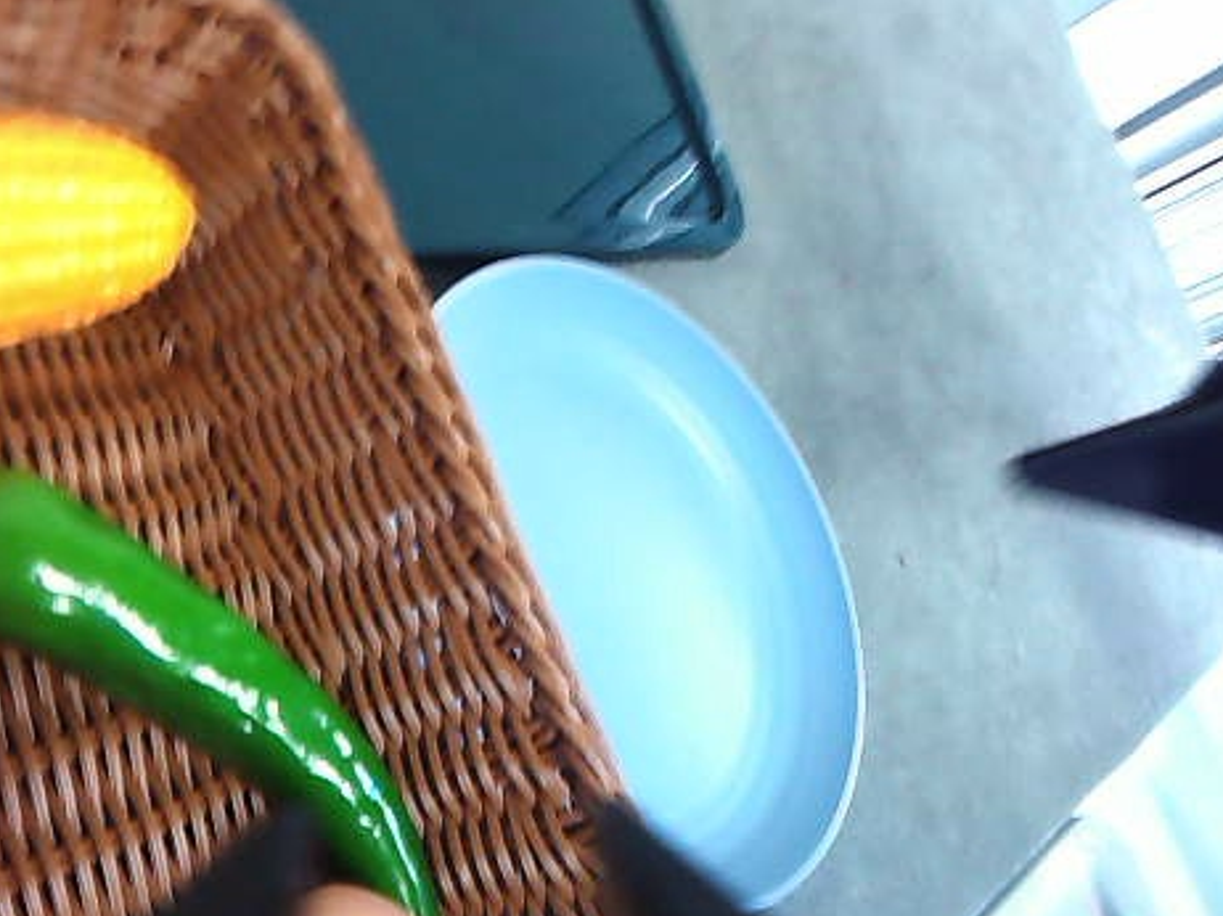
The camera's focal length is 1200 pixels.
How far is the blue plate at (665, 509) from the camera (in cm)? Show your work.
True size ~ 20.5 cm
Edge pixels: (563, 261), (815, 861)
Size in pixels = sqrt((815 - 563)**2 + (861 - 261)**2) = 651 px
Distance = focal length * true size / size in pixels = 1200 * 20.5 / 651 = 37.8 cm
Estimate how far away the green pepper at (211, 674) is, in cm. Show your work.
True size ~ 2.6 cm
Edge pixels: (174, 730), (248, 620)
Size in pixels = sqrt((248 - 174)**2 + (730 - 620)**2) = 133 px
Distance = focal length * true size / size in pixels = 1200 * 2.6 / 133 = 23.5 cm
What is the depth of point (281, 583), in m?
0.288
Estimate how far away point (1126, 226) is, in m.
0.832
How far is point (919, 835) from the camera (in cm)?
44.4
